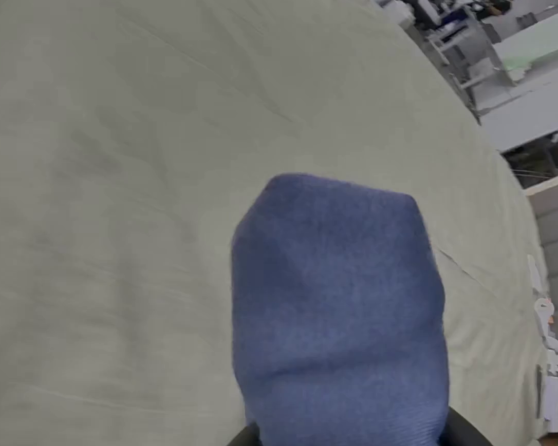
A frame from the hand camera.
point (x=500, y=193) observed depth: 72.7 centimetres
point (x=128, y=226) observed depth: 17.3 centimetres
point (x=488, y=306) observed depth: 41.6 centimetres
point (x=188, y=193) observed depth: 20.2 centimetres
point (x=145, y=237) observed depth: 17.6 centimetres
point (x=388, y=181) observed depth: 34.3 centimetres
